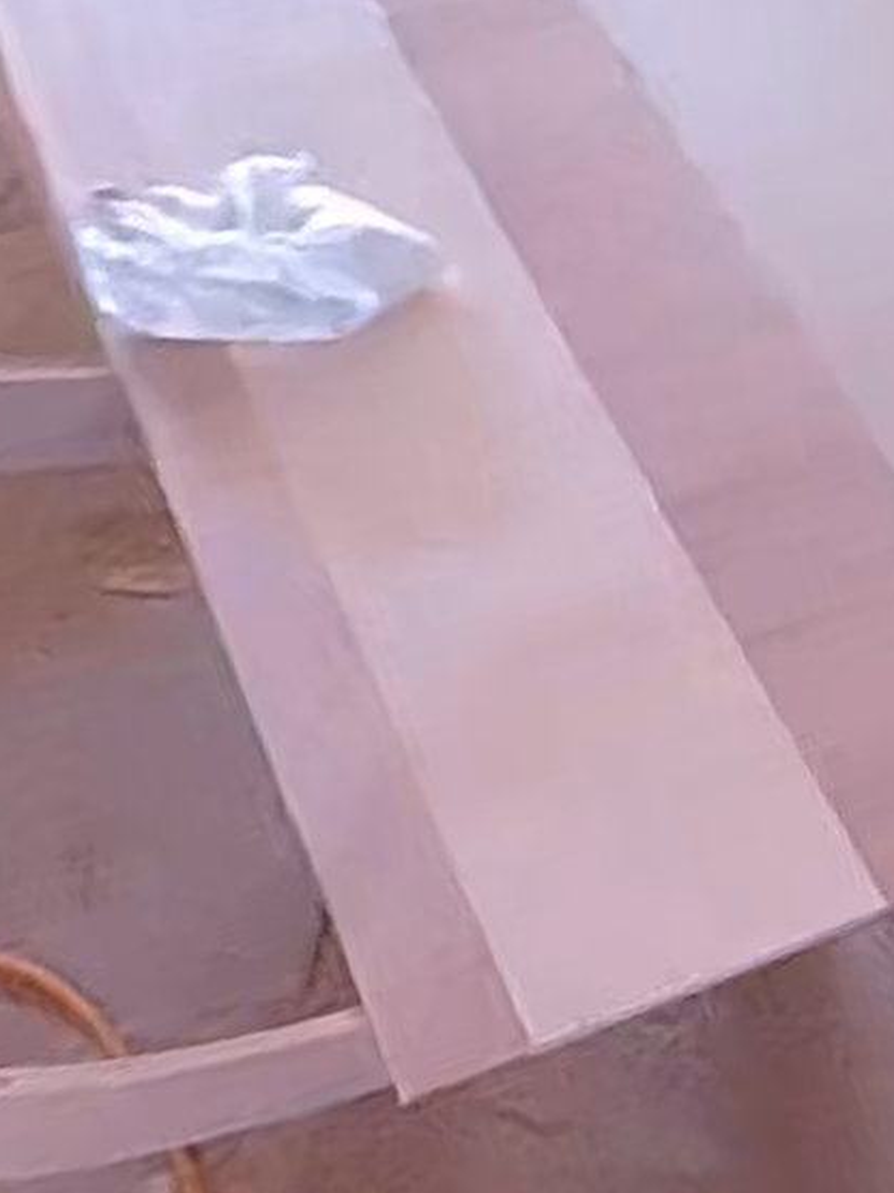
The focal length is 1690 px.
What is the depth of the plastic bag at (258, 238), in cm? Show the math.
Edges: (77, 250), (440, 250)
True size ≈ 18.8 cm
Apparent size = 440 − 77 = 363 px
Distance = focal length × true size ÷ apparent size = 1690 × 18.8 ÷ 363 = 87.5 cm
